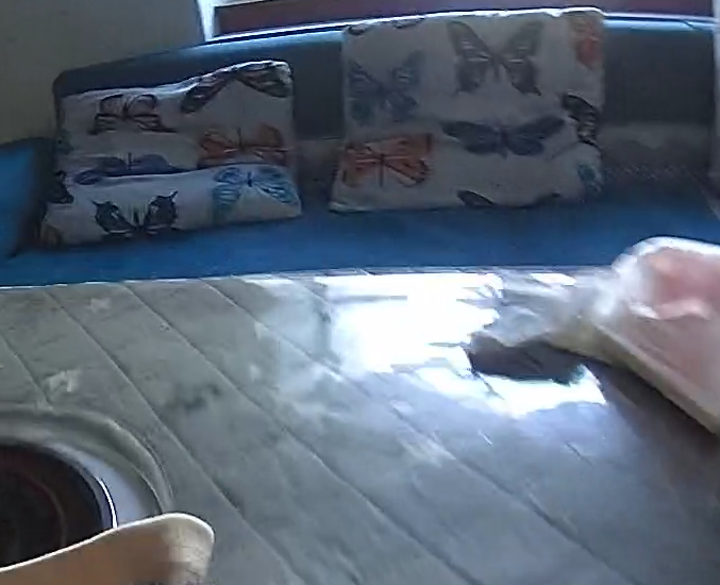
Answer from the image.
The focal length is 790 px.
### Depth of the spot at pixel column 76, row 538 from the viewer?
34cm.

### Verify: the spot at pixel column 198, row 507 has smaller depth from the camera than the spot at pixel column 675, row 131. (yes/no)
Yes.

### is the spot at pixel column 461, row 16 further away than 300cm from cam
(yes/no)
No.

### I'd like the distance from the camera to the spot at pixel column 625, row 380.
43cm.

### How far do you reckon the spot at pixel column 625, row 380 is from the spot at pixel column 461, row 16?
145cm.

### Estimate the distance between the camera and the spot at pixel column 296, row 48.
183cm.

